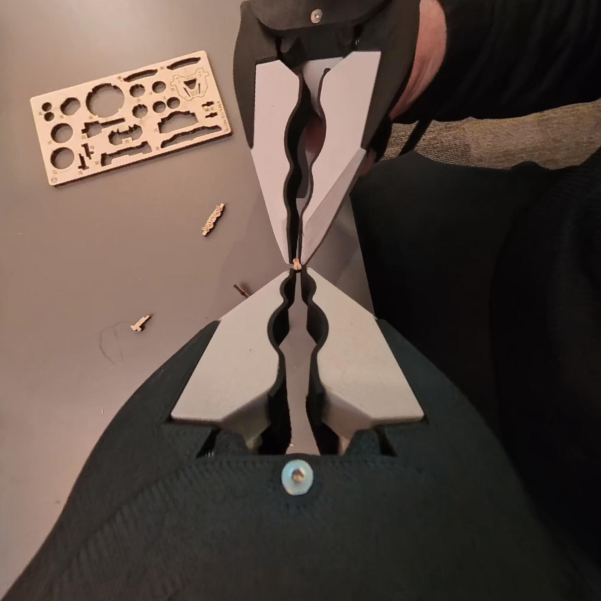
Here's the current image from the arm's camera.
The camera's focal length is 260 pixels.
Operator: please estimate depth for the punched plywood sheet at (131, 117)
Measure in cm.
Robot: 23.2 cm
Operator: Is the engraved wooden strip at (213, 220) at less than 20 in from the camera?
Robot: Yes
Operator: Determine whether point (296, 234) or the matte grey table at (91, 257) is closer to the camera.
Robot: Point (296, 234)
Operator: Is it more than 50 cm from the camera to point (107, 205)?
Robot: No
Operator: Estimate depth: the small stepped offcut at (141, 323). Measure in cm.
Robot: 21.2 cm
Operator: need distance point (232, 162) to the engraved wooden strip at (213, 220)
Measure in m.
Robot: 0.058 m
